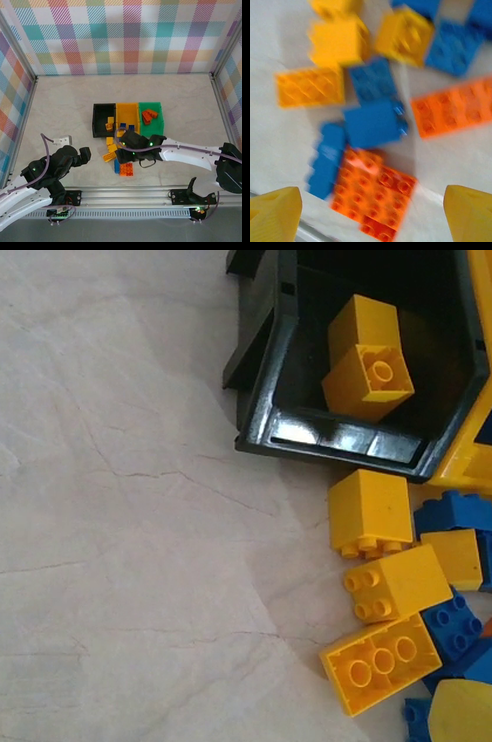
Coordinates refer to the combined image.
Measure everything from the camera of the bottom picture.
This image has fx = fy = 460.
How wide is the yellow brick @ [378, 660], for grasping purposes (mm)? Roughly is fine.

35

